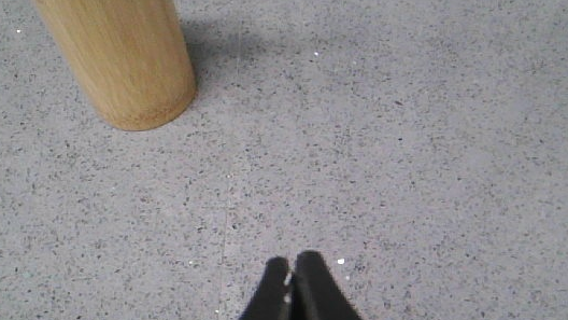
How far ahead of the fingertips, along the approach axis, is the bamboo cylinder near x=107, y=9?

20.4 cm

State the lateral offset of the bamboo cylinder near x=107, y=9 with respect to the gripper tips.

left by 10.6 cm

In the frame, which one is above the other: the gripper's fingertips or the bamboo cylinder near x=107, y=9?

the bamboo cylinder near x=107, y=9

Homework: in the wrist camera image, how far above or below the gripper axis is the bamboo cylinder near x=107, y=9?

up by 4.0 cm

